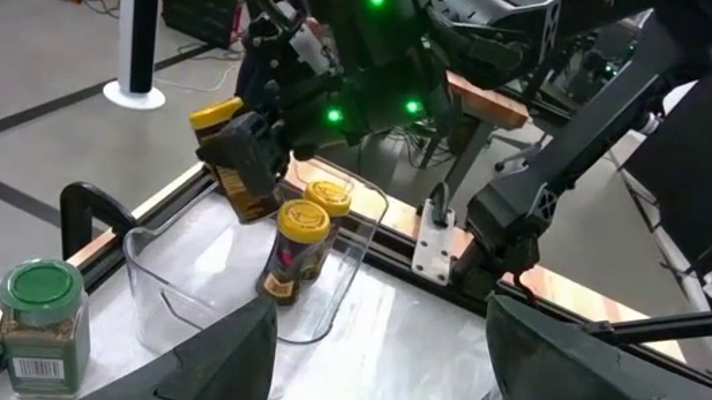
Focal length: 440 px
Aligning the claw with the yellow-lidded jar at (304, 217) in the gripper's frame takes 5.0 cm to the left and 5.8 cm down.
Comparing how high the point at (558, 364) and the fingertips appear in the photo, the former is lower.
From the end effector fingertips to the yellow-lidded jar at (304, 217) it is 29.1 cm.
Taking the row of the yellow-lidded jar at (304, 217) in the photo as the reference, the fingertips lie below it.
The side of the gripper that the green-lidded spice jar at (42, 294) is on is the left.
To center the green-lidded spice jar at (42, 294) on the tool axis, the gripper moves 19.5 cm to the left and 6.4 cm down.
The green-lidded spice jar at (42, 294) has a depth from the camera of 26.2 cm.
